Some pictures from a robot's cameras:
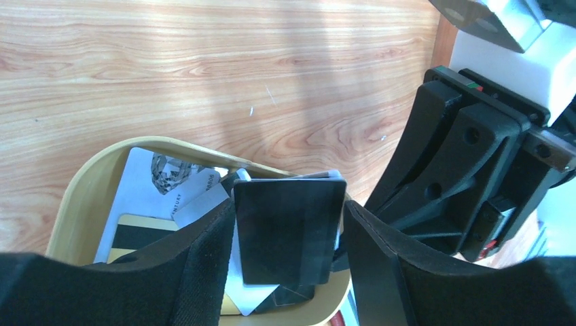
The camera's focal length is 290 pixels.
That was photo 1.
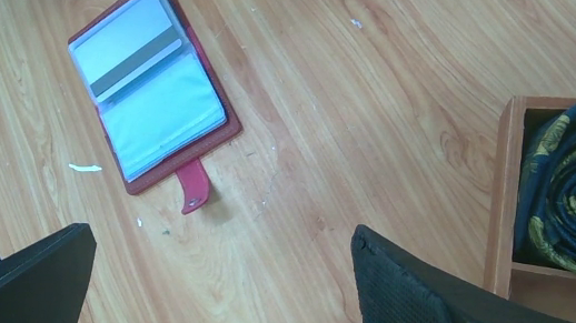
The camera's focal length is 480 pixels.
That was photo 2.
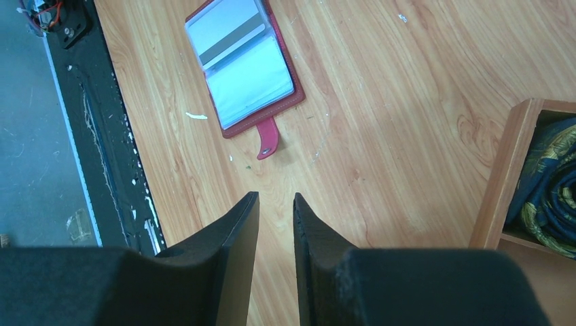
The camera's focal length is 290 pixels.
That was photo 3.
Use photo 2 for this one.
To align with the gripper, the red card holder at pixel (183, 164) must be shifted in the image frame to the right.
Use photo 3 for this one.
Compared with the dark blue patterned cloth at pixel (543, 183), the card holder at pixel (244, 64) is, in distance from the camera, farther.
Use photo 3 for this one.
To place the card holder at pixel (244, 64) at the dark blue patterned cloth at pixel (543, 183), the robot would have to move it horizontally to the right in the image.
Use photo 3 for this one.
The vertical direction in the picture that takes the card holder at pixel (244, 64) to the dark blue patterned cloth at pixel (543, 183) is down.
